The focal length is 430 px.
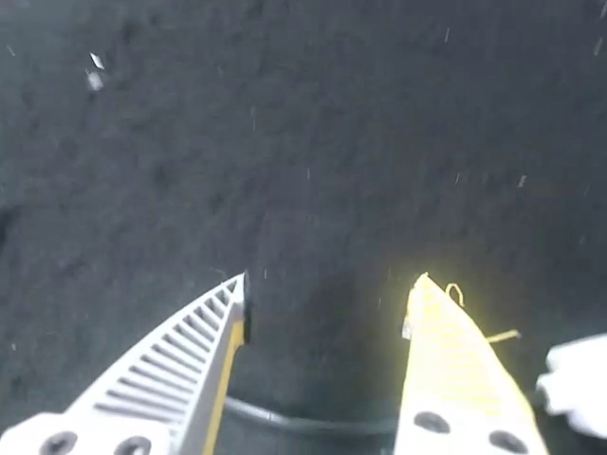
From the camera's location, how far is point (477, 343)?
0.093 metres

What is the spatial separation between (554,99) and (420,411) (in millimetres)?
175

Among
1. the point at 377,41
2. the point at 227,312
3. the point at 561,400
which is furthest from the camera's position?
the point at 377,41

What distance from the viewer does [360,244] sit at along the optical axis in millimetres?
172

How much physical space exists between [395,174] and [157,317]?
112mm

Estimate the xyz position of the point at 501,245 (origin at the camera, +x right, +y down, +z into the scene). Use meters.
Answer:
(0.082, 0.010, 0.169)

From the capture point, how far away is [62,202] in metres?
0.187

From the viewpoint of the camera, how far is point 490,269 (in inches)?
6.52

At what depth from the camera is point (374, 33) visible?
21.2 cm

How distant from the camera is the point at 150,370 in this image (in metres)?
0.087

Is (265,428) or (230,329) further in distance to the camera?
(265,428)

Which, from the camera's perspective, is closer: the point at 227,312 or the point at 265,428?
the point at 227,312

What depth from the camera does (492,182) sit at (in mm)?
179

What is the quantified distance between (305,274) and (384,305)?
3.2 centimetres

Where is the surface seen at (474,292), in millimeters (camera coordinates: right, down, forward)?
(69, 27, 163)

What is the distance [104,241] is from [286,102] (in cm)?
10.0

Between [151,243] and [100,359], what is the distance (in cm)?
4.8

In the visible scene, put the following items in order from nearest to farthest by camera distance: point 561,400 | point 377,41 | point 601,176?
1. point 561,400
2. point 601,176
3. point 377,41

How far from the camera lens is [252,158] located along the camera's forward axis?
19.0cm

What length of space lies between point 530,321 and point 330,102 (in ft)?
0.398

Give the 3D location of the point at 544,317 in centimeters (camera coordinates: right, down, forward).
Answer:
(9.2, 3.5, 15.8)

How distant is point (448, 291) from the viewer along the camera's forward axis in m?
0.163

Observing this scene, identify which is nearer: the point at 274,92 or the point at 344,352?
the point at 344,352
